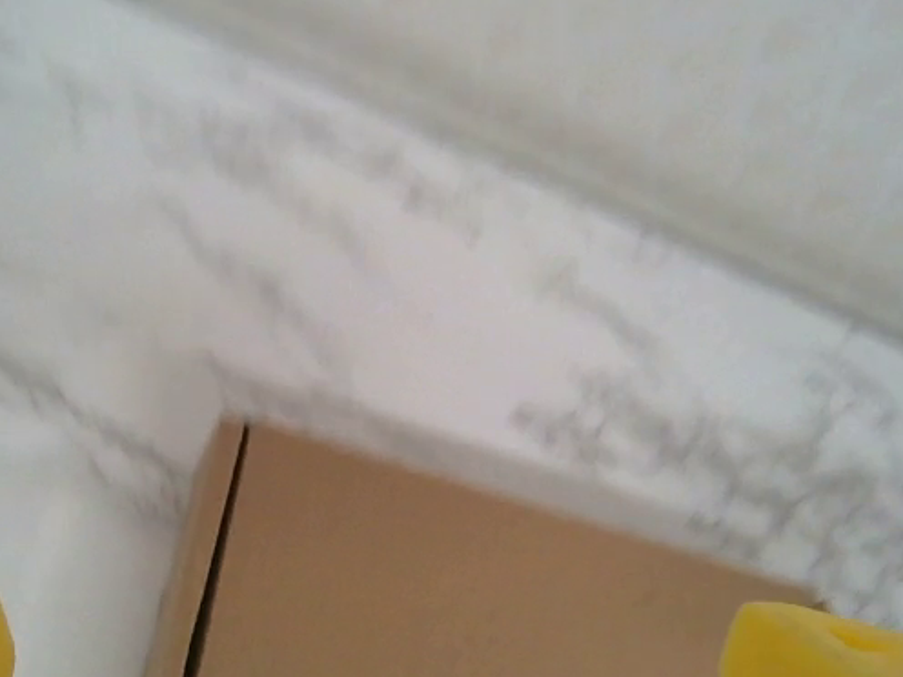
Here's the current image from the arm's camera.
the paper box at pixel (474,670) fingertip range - 158mm
